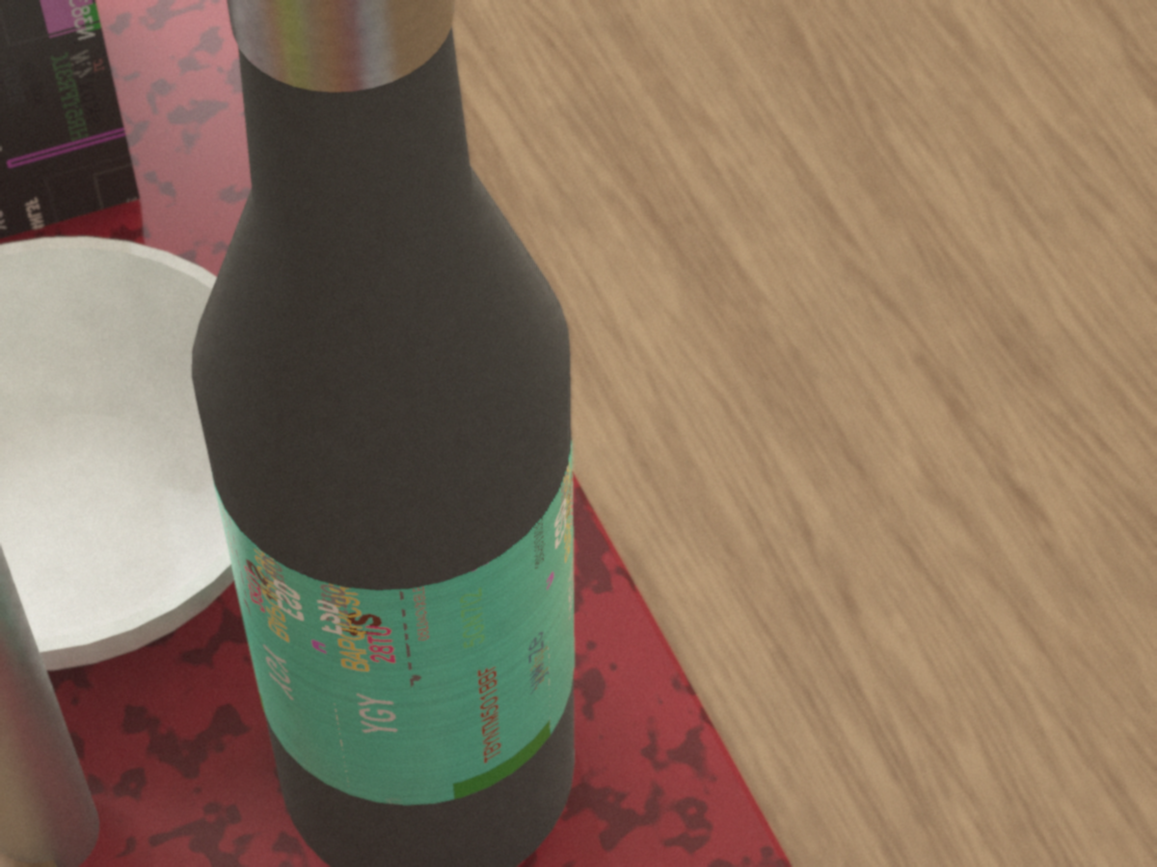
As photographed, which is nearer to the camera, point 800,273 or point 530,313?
point 530,313

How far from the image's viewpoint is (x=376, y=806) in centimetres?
45.8

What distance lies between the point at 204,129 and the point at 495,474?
0.828 ft

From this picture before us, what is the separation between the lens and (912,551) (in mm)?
1640

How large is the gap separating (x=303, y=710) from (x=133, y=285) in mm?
141

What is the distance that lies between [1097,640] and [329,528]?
1281 mm

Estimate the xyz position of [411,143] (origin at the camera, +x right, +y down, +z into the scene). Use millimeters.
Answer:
(-23, -39, 334)

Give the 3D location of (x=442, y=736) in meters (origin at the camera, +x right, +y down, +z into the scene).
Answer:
(-0.024, 0.053, 0.435)

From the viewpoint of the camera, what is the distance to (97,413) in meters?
0.550

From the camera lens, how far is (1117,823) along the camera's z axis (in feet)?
5.006

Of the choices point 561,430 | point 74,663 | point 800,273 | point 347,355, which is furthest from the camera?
point 800,273

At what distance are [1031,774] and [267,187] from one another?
4.160 ft

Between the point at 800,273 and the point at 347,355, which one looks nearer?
the point at 347,355

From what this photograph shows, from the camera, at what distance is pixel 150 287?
541mm

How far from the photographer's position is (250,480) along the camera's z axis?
0.381m

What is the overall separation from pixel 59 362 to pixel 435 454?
0.203 m

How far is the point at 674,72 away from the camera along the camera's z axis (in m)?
1.889

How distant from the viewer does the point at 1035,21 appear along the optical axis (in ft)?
6.296

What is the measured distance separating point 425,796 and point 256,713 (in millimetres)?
71

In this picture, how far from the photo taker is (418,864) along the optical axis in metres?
0.476

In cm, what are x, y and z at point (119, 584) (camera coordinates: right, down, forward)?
(-9.7, 3.2, 52.5)

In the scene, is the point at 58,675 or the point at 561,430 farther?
the point at 58,675

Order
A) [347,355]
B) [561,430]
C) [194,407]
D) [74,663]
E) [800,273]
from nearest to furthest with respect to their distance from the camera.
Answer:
[347,355] → [561,430] → [74,663] → [194,407] → [800,273]
